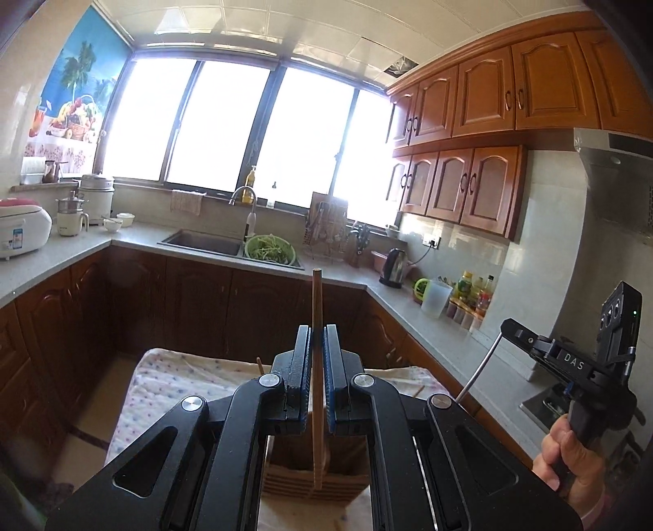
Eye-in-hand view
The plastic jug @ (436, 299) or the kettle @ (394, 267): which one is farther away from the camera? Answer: kettle
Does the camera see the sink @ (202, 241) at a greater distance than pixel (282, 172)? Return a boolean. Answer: False
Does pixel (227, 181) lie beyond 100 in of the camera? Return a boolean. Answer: False
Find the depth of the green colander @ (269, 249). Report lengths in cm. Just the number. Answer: 148.5
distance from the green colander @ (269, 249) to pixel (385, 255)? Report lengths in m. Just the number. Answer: 0.864
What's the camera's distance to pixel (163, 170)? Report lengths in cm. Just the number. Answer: 159.4
